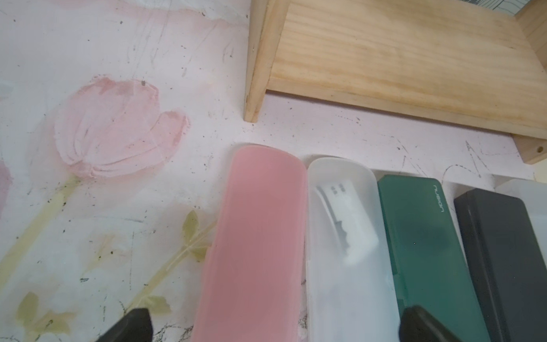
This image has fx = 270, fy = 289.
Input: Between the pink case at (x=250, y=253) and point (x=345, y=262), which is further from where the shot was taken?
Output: point (x=345, y=262)
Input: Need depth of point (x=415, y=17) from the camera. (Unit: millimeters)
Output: 326 mm
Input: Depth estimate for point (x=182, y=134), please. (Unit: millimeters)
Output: 263 mm
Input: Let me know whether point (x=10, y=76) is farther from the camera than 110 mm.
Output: yep
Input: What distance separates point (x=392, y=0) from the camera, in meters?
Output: 0.329 m
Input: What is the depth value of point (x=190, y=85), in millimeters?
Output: 290 mm
